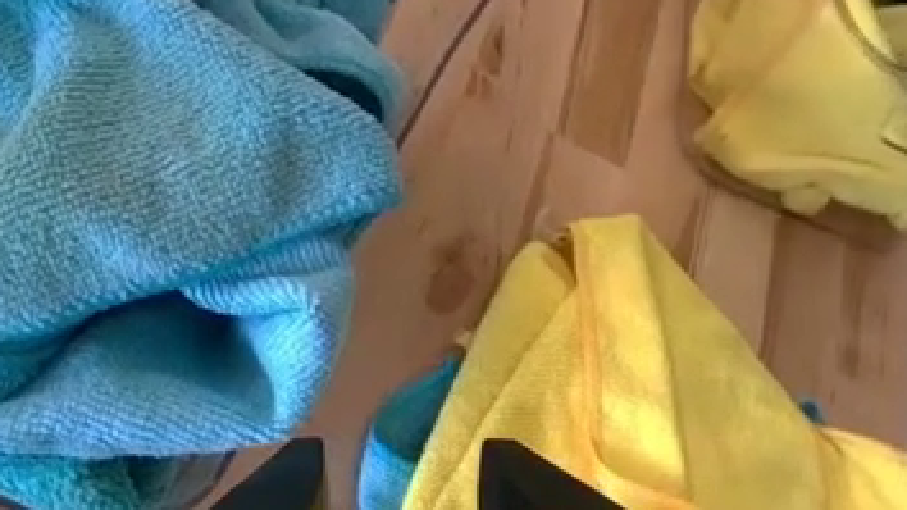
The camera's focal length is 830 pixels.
**To move the yellow cloth @ column 613, row 378 farther from the frame's centre, would a left or right pan of the camera help?
[A] right
[B] left**
[B] left

**To group a napkin with the teal towel @ column 32, row 193, which side of the photo, left or right, should it be placed on?
[A] right
[B] left**
[B] left

**If x were measured rightward from the left edge, which of the yellow cloth @ column 613, row 378 and the image centre would have the higher x, the centre or the object?
[A] the object
[B] the centre**
[A] the object

